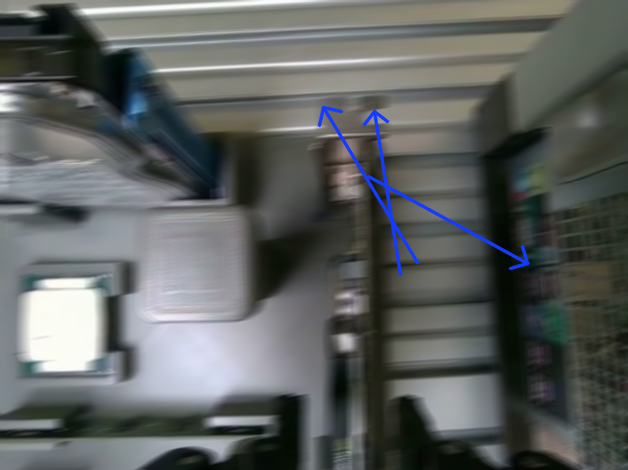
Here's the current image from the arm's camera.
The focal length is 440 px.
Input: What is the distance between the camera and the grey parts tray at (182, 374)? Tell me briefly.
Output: I'd estimate 9.4 inches.
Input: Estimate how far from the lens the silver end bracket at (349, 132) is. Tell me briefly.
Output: Close to 5.1 inches.
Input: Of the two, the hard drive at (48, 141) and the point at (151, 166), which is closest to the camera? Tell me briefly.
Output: The hard drive at (48, 141) is nearer.
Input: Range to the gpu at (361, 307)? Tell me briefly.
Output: 6.6 inches or so.
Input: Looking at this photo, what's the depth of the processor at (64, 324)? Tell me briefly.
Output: Roughly 8.9 inches from the viewpoint.
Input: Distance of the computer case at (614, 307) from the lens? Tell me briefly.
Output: It's 6.3 inches away.
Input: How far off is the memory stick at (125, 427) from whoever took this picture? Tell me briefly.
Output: It's roughly 8.7 inches from the lens.
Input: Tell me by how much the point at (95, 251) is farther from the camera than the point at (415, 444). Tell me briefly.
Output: It's 5.6 inches deeper.
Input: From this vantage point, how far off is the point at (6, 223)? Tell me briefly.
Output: Estimated at 9.8 inches.
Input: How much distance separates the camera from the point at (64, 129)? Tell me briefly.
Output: Looks like 4.6 inches.
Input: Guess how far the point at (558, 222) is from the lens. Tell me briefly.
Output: It's about 7.7 inches away.
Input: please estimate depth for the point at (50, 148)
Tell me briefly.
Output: About 5.2 inches.
